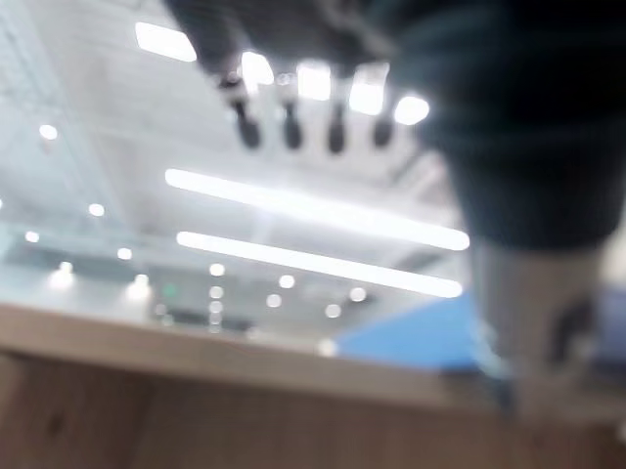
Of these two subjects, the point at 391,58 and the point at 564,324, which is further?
the point at 564,324

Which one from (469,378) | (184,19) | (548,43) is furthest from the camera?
(469,378)

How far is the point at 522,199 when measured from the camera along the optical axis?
7.7 centimetres

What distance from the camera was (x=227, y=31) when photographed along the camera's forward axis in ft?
0.28

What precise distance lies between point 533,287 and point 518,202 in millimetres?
34

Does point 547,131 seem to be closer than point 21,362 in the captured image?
Yes

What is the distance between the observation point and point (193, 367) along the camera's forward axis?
15.1 cm

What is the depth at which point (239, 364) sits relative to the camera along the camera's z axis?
0.510ft

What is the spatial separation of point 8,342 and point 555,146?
0.679 feet

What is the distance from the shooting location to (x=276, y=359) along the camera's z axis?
161 millimetres

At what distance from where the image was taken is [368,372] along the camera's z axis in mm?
169

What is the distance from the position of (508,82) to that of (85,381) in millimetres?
224

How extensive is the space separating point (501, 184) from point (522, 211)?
1.1 cm

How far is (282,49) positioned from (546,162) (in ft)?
0.24

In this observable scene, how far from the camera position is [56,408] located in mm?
154

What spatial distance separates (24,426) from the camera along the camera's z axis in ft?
0.46

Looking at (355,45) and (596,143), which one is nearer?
(596,143)

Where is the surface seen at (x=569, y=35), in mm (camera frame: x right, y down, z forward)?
(38, -33, 46)

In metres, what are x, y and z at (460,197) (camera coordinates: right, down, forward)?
(0.037, -0.014, 0.081)

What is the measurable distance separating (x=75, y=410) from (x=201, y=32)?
19.4cm

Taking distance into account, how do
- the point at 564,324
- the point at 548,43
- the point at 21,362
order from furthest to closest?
the point at 21,362, the point at 564,324, the point at 548,43

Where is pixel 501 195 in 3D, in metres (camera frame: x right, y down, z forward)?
(0.046, -0.014, 0.077)

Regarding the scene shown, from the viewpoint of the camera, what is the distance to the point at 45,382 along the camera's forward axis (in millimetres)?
150
